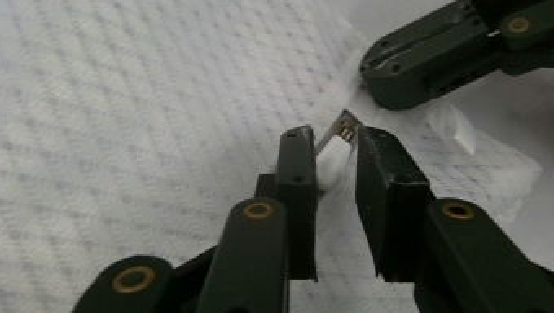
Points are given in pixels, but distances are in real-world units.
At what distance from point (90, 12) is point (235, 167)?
0.209ft

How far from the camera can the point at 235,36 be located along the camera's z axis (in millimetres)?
123

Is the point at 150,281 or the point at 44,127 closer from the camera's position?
the point at 150,281

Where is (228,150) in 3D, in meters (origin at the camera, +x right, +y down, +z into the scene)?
(-0.014, -0.002, 0.109)

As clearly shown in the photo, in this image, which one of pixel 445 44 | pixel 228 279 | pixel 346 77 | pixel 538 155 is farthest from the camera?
pixel 538 155

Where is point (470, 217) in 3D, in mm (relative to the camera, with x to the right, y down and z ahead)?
(36, 12, 64)

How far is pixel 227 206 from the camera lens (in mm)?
104

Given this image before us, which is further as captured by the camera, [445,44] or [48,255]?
[445,44]

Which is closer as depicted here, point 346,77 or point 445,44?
point 445,44

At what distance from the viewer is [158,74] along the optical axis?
0.360 ft

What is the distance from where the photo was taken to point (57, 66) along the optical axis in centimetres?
10.1

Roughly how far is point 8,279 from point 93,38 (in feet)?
0.220

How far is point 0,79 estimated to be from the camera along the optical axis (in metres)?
0.095

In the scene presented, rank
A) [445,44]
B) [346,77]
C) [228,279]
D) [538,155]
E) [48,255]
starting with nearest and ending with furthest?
1. [228,279]
2. [48,255]
3. [445,44]
4. [346,77]
5. [538,155]

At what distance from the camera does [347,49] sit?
0.138 m

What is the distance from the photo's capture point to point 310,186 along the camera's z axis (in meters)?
0.073

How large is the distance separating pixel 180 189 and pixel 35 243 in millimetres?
35

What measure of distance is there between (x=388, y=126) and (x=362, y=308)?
0.215 feet

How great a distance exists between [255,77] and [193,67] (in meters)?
0.020

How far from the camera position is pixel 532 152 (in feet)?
0.515

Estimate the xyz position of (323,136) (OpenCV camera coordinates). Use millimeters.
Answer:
(15, -6, 111)

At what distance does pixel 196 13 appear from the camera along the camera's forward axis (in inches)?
4.75
